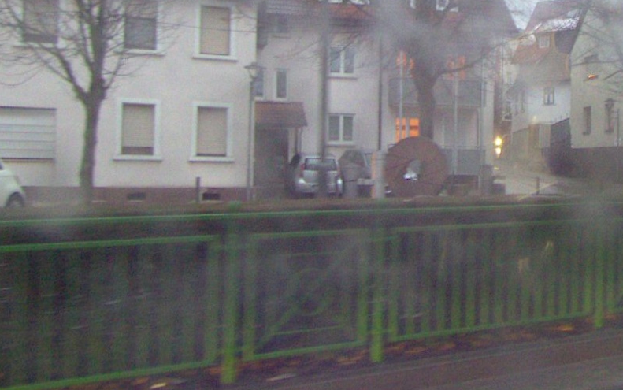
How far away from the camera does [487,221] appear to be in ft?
18.1

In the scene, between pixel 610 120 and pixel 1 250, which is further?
pixel 610 120

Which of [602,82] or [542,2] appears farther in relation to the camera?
[602,82]

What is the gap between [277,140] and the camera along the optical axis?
31.7 m

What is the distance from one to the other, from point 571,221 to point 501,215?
27.7 inches

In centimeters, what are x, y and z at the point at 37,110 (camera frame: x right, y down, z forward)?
(-744, -227, 2233)

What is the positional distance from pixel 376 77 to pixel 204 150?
10.9m

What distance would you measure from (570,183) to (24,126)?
18943 mm

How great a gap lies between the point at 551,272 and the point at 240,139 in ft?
61.0

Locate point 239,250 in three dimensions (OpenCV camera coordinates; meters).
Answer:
(-0.42, 0.31, 4.77)

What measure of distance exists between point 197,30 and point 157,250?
19.7 metres

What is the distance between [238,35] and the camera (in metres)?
23.7

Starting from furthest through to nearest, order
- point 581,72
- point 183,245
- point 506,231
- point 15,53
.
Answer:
point 581,72, point 15,53, point 506,231, point 183,245

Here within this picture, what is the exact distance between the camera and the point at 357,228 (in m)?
5.01

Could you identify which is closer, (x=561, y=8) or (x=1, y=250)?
(x=1, y=250)

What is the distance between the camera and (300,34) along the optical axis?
31500 millimetres

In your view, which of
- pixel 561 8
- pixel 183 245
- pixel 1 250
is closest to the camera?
pixel 1 250

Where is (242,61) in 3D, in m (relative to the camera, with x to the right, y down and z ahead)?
(-2.04, -3.89, 23.66)

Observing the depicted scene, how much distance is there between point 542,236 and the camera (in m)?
5.79

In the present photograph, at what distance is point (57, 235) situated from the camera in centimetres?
434

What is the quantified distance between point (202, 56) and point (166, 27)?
4.22 feet

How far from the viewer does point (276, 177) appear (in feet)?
101

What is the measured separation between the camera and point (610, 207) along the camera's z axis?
6116 millimetres
